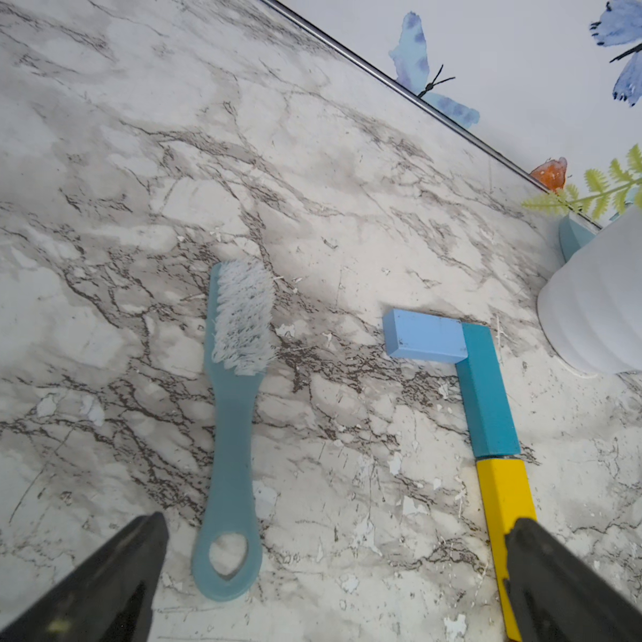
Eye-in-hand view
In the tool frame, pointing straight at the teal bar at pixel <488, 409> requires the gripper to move down.
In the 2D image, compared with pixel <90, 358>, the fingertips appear lower.
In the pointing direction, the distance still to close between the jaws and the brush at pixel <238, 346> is 0.11 meters.
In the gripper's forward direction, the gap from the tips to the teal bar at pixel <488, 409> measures 0.14 meters.
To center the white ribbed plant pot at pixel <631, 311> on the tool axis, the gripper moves 0.22 meters right and 0.02 meters down.
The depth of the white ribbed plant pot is 0.26 meters.
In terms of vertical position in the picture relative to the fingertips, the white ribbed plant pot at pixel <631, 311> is further up.
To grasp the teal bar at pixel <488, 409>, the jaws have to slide right.
